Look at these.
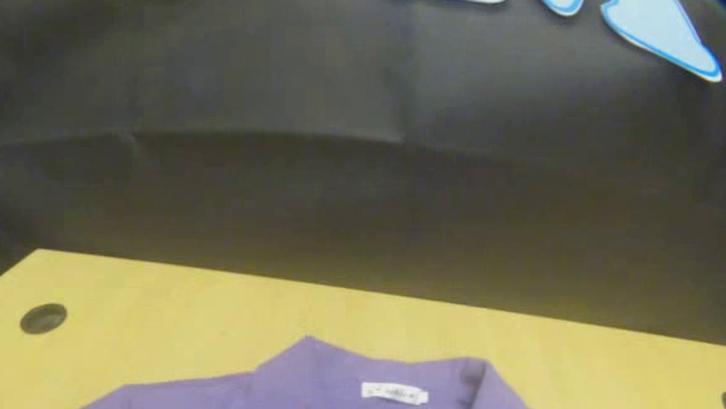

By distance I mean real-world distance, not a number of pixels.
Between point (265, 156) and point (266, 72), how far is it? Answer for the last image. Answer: 0.100m.
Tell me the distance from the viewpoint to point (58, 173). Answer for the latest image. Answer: 0.431m.
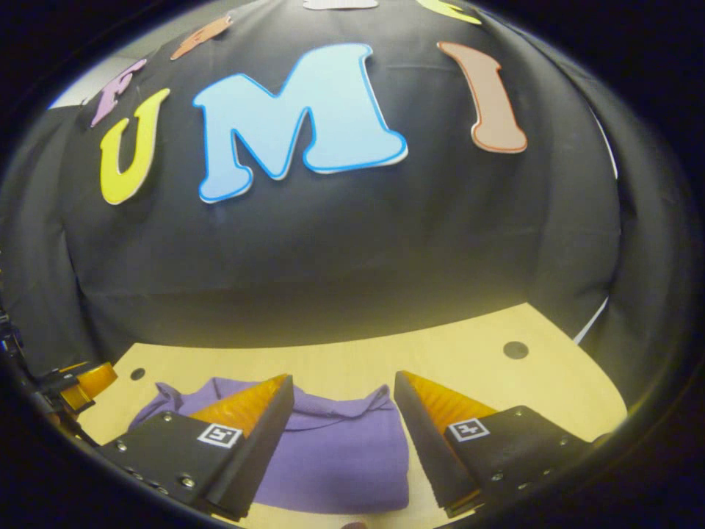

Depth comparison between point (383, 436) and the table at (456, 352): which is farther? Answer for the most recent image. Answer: The table at (456, 352).
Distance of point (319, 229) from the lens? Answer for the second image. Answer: 0.362m.
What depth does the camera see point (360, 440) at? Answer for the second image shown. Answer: 0.218m.
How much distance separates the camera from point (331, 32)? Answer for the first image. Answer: 0.364m.
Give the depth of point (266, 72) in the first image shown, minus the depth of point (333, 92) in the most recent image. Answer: 0.113m.
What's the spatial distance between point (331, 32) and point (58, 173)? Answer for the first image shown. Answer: 0.400m.
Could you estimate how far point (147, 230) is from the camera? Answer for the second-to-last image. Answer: 0.442m.
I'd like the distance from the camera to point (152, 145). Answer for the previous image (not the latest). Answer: 0.410m.
